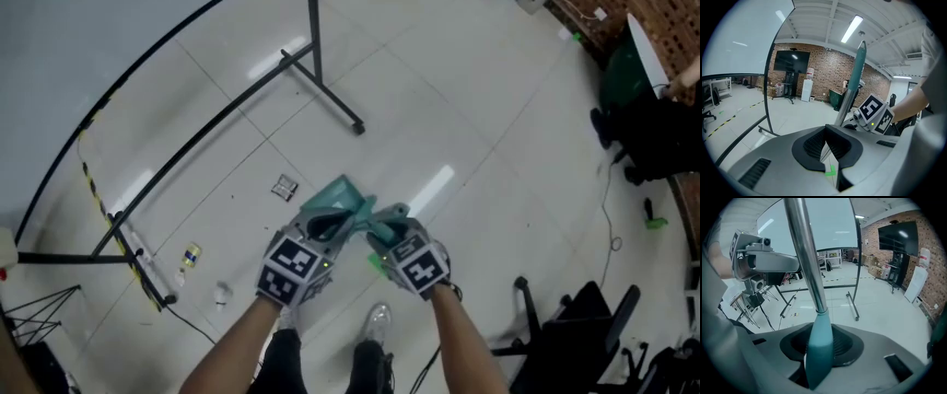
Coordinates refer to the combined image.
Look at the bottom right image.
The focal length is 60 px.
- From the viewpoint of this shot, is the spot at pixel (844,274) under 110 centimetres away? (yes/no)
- no
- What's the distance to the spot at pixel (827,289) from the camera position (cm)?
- around 141.1 centimetres
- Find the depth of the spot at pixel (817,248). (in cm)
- around 47.1 centimetres
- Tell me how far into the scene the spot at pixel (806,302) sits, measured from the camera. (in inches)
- around 44.6 inches
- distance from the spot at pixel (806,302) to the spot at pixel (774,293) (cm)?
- around 166.8 centimetres
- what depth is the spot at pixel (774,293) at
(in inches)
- around 71.0 inches
